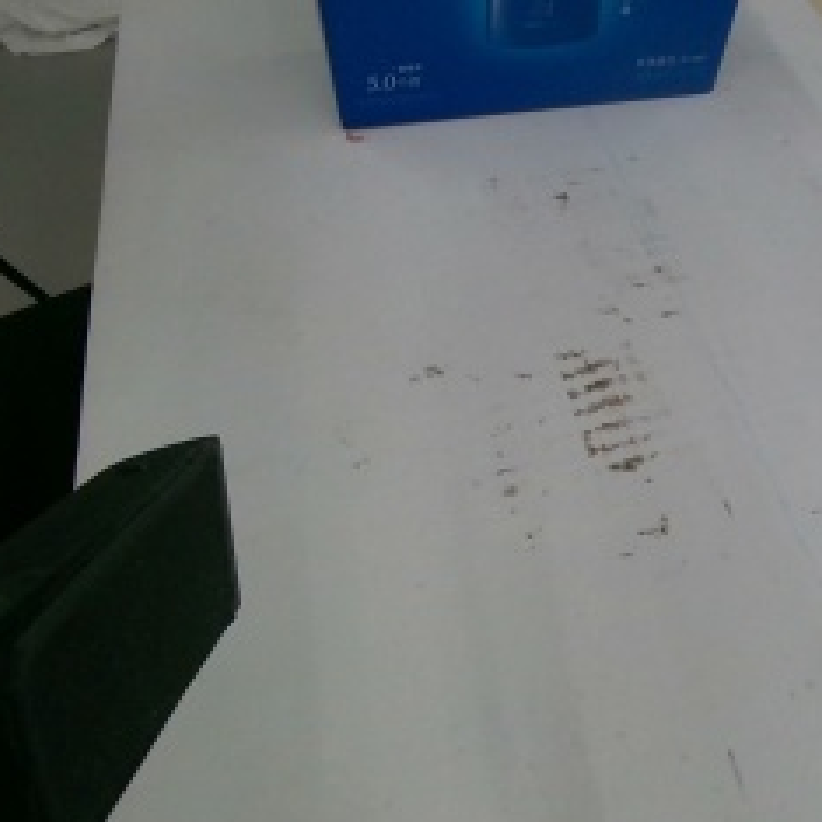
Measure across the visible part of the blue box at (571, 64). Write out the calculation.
Real span ≈ 24.1 cm
Endpoints: (334, 64), (718, 64)
Apparent span = 718 - 334 = 384 px
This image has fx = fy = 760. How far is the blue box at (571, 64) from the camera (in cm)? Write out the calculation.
Depth = focal length * real span / apparent span = 760 * 24.1 / 384 = 47.7 cm
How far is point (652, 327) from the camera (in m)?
0.391
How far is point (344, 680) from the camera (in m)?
0.288
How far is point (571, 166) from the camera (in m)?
0.458
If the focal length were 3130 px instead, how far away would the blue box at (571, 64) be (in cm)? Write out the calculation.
Depth = focal length * real span / apparent span = 3130 * 24.1 / 384 = 196.4 cm
